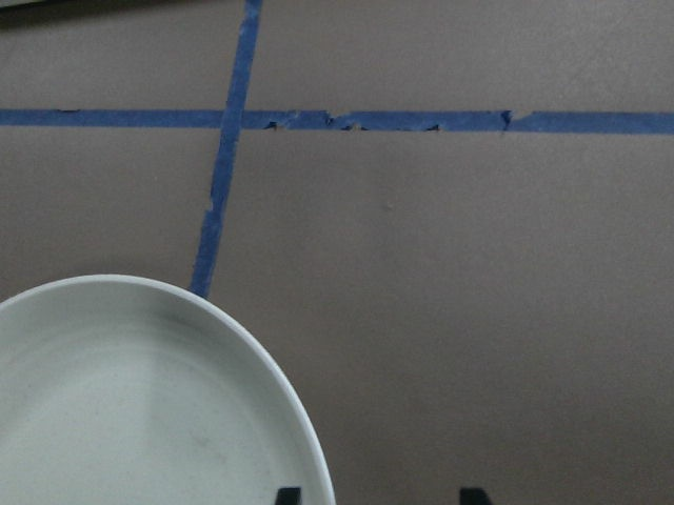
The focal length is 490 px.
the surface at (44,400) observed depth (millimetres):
211
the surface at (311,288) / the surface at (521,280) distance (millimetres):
85
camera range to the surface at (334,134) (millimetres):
223
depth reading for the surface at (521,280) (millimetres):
191
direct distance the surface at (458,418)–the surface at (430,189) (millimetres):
93
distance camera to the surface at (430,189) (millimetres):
207
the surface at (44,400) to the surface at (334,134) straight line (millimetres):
173
